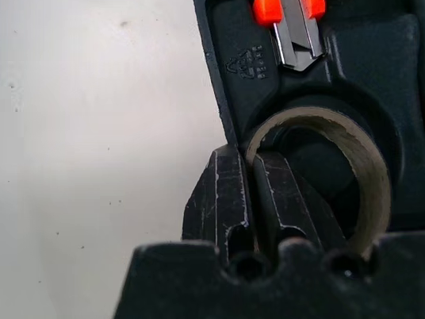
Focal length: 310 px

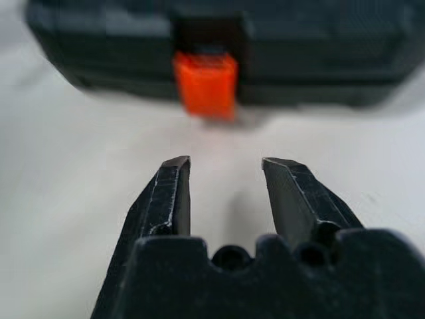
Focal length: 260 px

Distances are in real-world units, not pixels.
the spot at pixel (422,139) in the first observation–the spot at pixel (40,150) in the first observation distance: 16 cm.
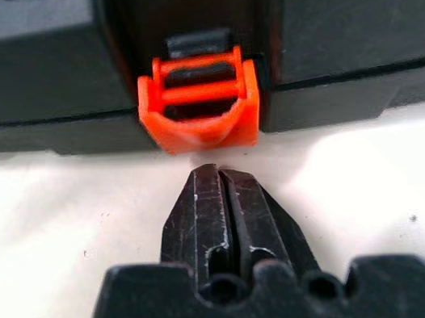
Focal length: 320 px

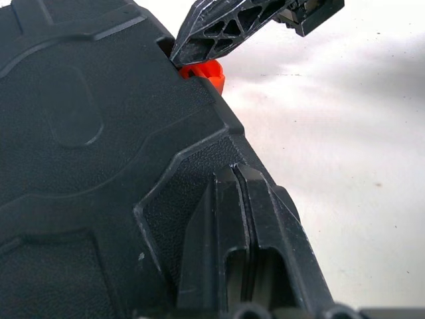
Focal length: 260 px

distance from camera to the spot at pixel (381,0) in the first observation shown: 13 cm.
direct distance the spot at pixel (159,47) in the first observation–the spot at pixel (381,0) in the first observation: 10 cm.
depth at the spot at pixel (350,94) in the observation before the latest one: 9 cm.
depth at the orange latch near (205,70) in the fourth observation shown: 15 cm.
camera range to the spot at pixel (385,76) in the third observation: 8 cm.
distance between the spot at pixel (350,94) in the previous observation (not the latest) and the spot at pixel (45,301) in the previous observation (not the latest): 11 cm.
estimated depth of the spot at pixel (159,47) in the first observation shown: 14 cm.
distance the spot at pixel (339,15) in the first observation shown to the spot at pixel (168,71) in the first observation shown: 8 cm.
